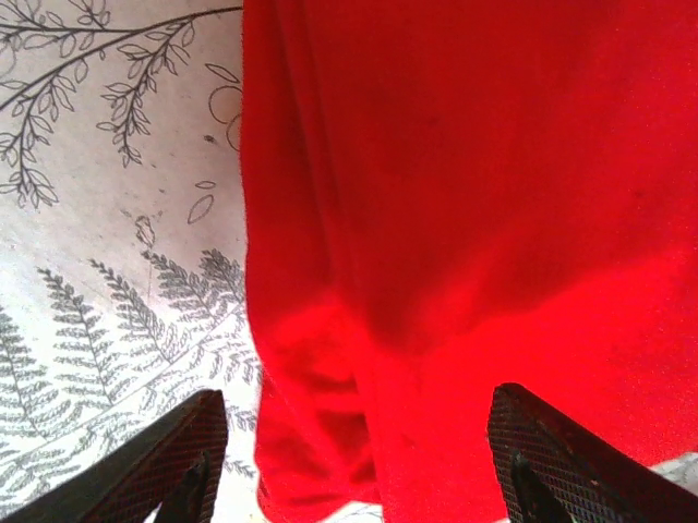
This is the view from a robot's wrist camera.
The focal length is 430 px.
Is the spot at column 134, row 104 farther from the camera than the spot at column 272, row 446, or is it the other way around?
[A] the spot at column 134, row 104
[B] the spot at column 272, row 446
[B] the spot at column 272, row 446
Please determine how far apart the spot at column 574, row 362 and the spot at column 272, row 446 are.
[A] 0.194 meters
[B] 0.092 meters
[B] 0.092 meters
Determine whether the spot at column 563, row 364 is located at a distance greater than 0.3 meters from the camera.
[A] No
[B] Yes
[A] No
